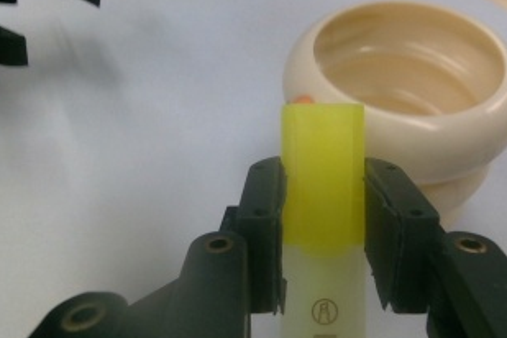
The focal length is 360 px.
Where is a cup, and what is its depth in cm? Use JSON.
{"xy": [404, 58], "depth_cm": 19.0}
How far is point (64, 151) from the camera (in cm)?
25.1
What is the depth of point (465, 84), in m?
0.169
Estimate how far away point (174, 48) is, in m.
0.319
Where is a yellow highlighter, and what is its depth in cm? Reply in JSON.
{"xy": [322, 153], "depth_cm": 8.1}
